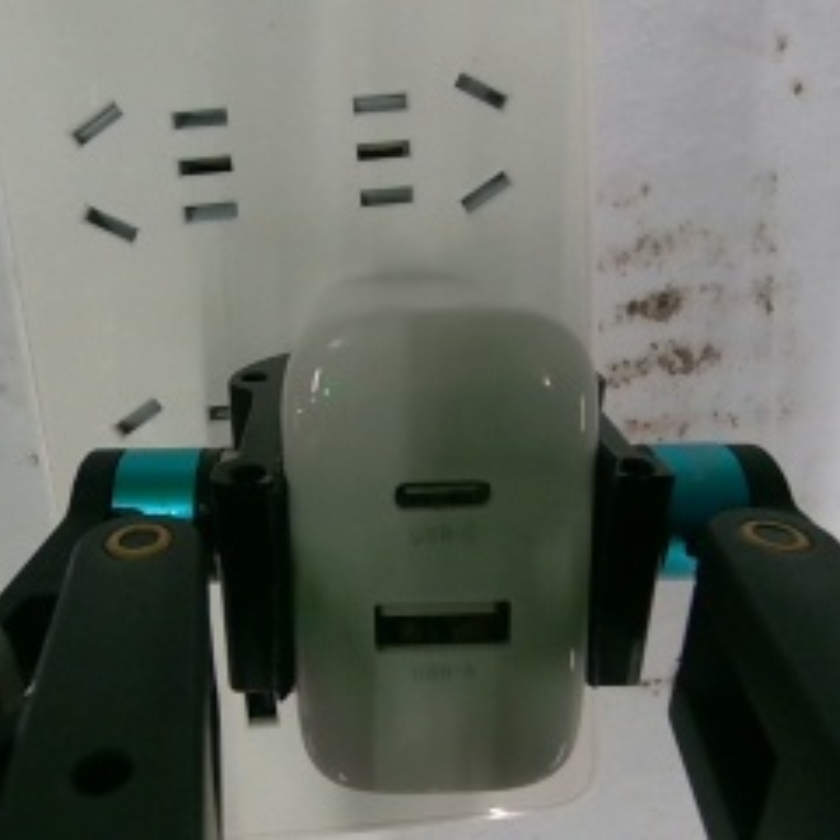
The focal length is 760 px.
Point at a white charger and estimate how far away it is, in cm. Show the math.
Position in the image: (442, 393)
Edges: (292, 535), (589, 535)
Size in pixels = 589 − 292 = 297 px
Real size ≈ 3.3 cm
Depth = focal length × real size ÷ size in pixels = 760 × 3.3 ÷ 297 = 8.4 cm
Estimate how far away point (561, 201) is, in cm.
10.9
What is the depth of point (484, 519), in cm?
8.2
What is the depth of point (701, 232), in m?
0.139
